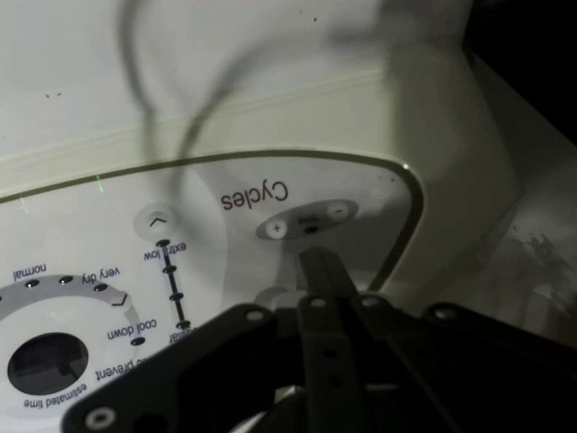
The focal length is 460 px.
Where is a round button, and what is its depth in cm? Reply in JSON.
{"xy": [276, 229], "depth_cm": 21.4}
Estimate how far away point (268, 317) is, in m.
0.119
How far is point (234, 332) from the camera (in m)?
0.112
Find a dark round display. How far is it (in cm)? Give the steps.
Position in the image: (49, 360)
Edge pixels: (11, 382), (84, 345)
Size in pixels = √((84 - 11)² + (382 - 345)²) = 82 px
Actual size ≈ 3.4 cm
Depth = focal length · actual size / size in pixels = 460 · 3.4 / 82 = 19.1 cm
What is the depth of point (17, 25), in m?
0.181
